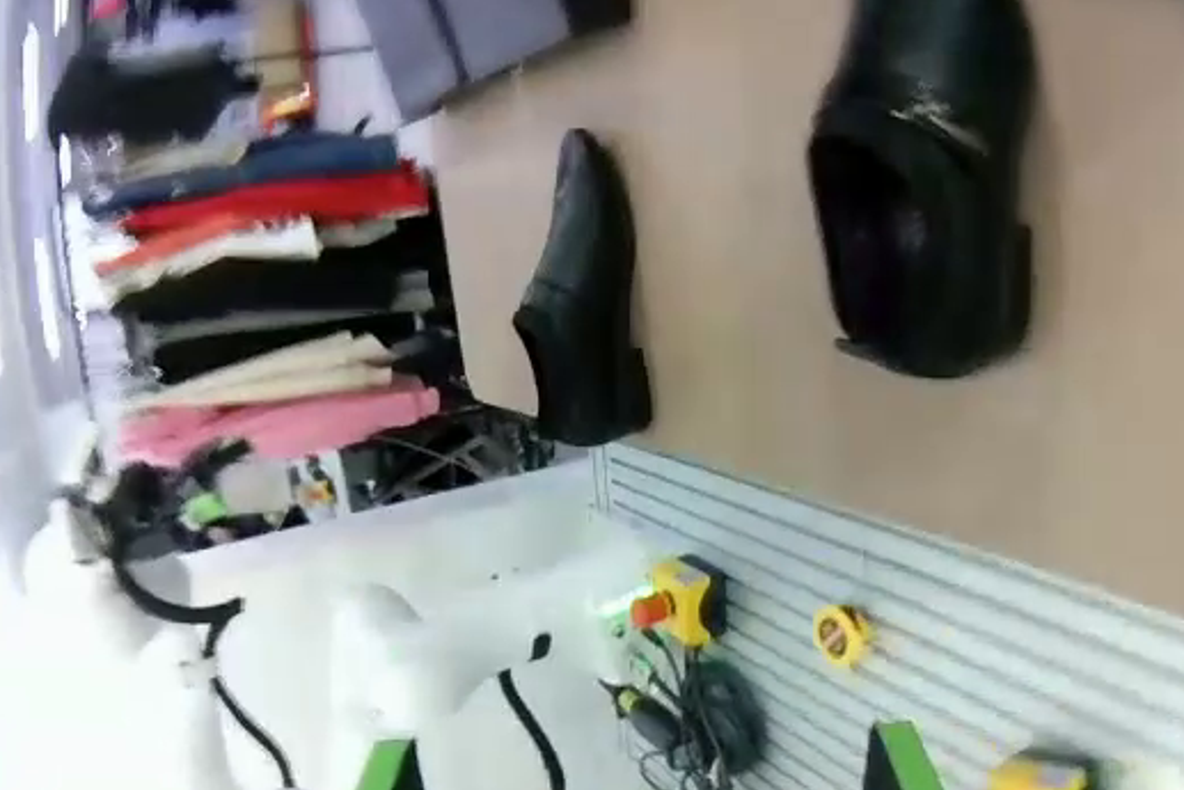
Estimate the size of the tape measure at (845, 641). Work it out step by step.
Physical size ≈ 5.9 cm
Endpoints: (845, 605), (845, 667)
Apparent size = 667 − 605 = 62 px
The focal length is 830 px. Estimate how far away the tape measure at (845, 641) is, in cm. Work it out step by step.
Depth = focal length × physical size / apparent size = 830 × 5.9 / 62 = 79.0 cm
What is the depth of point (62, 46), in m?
4.806
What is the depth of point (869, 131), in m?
0.328
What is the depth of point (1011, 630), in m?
0.600
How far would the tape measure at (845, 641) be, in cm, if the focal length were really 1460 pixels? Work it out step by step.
Depth = focal length × physical size / apparent size = 1460 × 5.9 / 62 = 138.9 cm
